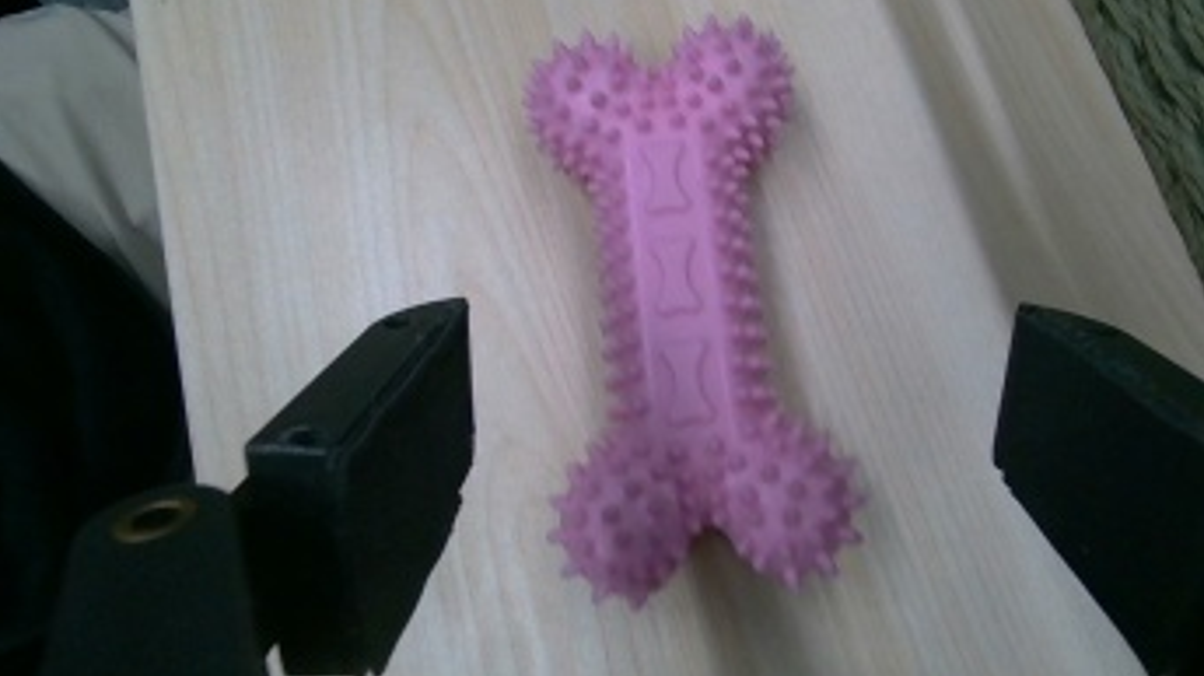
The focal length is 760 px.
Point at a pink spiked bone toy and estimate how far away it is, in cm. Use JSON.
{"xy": [705, 460], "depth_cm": 13.8}
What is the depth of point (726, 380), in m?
0.142
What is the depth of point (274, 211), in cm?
18.7
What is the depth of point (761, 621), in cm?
15.6
